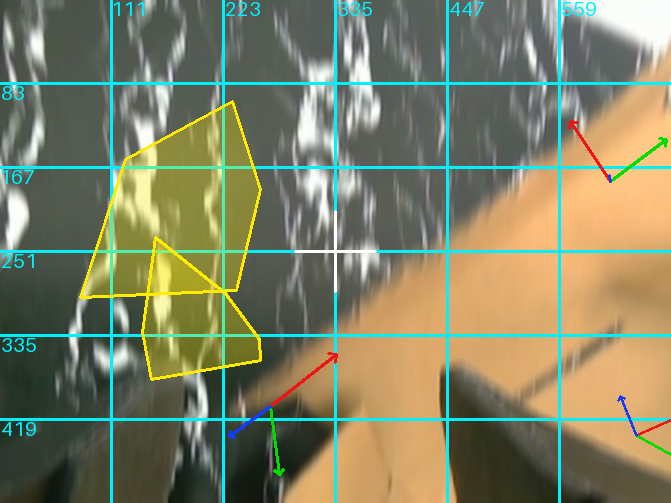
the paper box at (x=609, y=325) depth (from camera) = 25 centimeters.
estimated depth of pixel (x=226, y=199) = 33 centimeters.
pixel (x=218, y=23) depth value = 39 centimeters.
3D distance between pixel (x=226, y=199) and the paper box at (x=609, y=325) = 19 centimeters.
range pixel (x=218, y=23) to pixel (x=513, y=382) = 27 centimeters.
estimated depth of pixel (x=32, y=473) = 8 centimeters.
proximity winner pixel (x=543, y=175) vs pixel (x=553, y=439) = Pixel (x=553, y=439).
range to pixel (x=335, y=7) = 44 centimeters.
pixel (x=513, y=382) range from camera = 26 centimeters.
